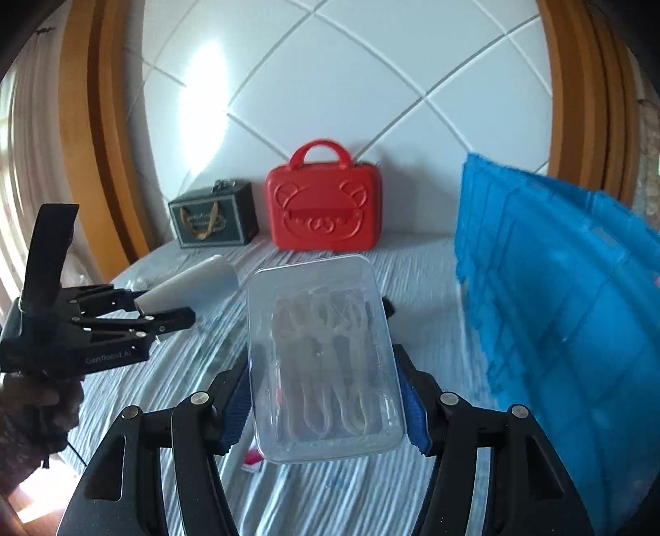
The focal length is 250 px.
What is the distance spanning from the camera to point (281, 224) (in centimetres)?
64.7

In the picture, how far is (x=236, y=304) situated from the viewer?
1.767 feet

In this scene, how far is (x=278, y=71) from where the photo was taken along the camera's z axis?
54.3cm

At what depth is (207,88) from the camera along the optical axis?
1.891ft

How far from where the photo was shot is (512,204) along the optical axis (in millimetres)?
224

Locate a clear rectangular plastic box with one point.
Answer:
(325, 363)

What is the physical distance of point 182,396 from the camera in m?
0.347

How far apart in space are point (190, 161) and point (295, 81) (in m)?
0.450

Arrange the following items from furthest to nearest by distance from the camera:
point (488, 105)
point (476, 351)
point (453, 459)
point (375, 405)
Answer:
point (488, 105) → point (476, 351) → point (375, 405) → point (453, 459)

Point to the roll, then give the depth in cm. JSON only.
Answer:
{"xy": [190, 283], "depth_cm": 20.5}

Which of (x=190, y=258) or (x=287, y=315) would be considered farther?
(x=190, y=258)

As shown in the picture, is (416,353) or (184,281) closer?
(184,281)

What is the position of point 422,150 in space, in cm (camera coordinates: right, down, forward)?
(28.6, -38.3, 63.6)

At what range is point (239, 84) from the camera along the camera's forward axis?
1.871ft

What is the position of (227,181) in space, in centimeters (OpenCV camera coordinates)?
(-30.7, -31.7, 72.4)

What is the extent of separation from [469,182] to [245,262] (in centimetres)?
58.1

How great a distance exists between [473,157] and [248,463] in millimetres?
584

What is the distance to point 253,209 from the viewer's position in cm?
79.8

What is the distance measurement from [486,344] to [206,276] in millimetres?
352
